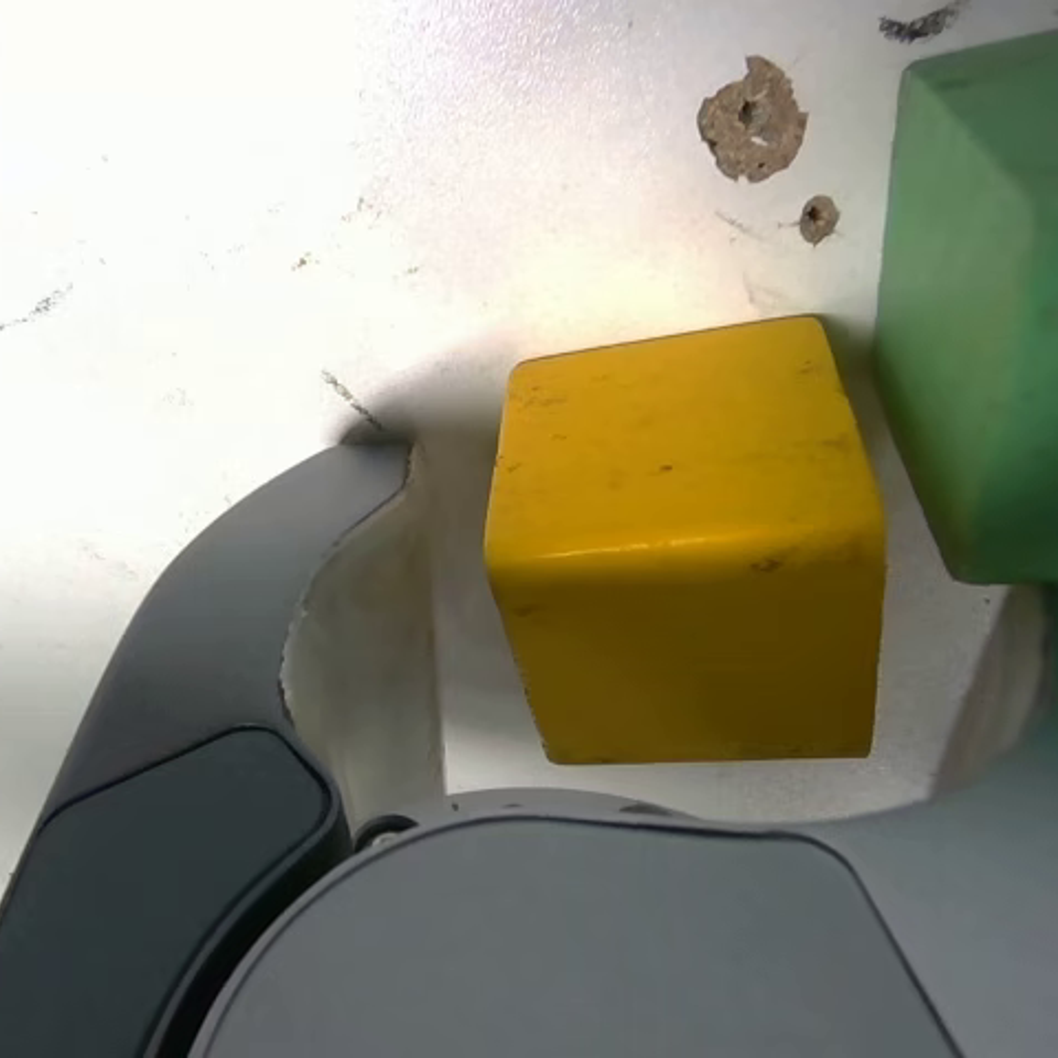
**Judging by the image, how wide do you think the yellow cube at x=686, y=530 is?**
About 3.9 cm, judging by the image.

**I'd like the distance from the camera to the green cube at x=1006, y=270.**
I'd estimate 6.9 cm.

